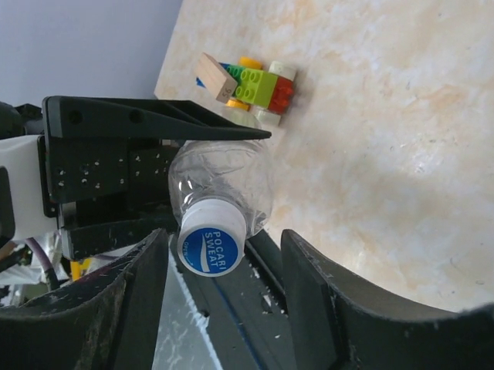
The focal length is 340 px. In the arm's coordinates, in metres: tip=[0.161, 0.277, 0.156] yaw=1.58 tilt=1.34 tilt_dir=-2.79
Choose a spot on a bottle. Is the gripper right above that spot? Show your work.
Bottle: pixel (221, 180)
Going straight down, the gripper lands at: (225, 233)
Error right in the image ≈ -0.022 m
Error up in the image ≈ 0.032 m
Image right, in the arm's axes = (cos(yaw), sin(yaw)) = (cos(1.58), sin(1.58)) = (-0.009, 1.000)
Image up, in the arm's axes = (-sin(yaw), cos(yaw)) = (-1.000, -0.009)
Move = error right × image right + error up × image up = -0.022 × (-0.009, 1.000) + 0.032 × (-1.000, -0.009) = (-0.032, -0.022) m
Goal = tip + move = (0.161, 0.277) + (-0.032, -0.022) = (0.129, 0.255) m
Length of the move = √((-0.032)² + (-0.022)²) = 0.039 m
Lined up (within 0.02 m)? 0.039 ≥ 0.02, so no
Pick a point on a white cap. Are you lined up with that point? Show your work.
White cap: pixel (214, 227)
Going straight down, the gripper lands at: (225, 233)
Error right in the image ≈ 0.004 m
Error up in the image ≈ 0.001 m
Image right, in the arm's axes = (cos(yaw), sin(yaw)) = (cos(1.58), sin(1.58)) = (-0.009, 1.000)
Image up, in the arm's axes = (-sin(yaw), cos(yaw)) = (-1.000, -0.009)
Move = error right × image right + error up × image up = 0.004 × (-0.009, 1.000) + 0.001 × (-1.000, -0.009) = (-0.001, 0.004) m
Goal = tip + move = (0.161, 0.277) + (-0.001, 0.004) = (0.160, 0.281) m
Length of the move = √((-0.001)² + 0.004²) = 0.004 m
Lined up (within 0.02 m)? 0.004 < 0.02, so yes
